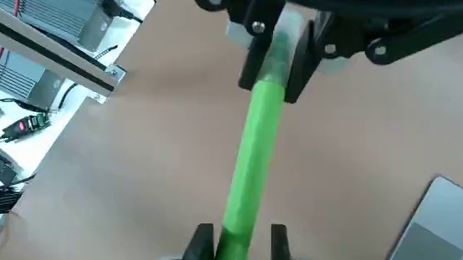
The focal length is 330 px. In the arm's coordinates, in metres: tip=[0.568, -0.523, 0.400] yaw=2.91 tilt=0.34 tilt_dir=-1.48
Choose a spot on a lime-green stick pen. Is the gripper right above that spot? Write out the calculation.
Lime-green stick pen: pixel (268, 91)
Going straight down, the gripper lands at: (244, 241)
Error right in the image ≈ 0.014 m
Error up in the image ≈ 0.066 m
Image right, in the arm's axes = (cos(yaw), sin(yaw)) = (cos(2.91), sin(2.91)) = (-0.973, 0.230)
Image up, in the arm's axes = (-sin(yaw), cos(yaw)) = (-0.230, -0.973)
Move = error right * image right + error up * image up = 0.014 * (-0.973, 0.230) + 0.066 * (-0.230, -0.973) = (-0.029, -0.061) m
New position = tip + move = (0.568, -0.523) + (-0.029, -0.061) = (0.539, -0.584) m
Distance to move = sqrt((-0.029)^2 + (-0.061)^2) = 0.068 m
Lined up (within 0.02 m)? 0.068 >= 0.02, so no
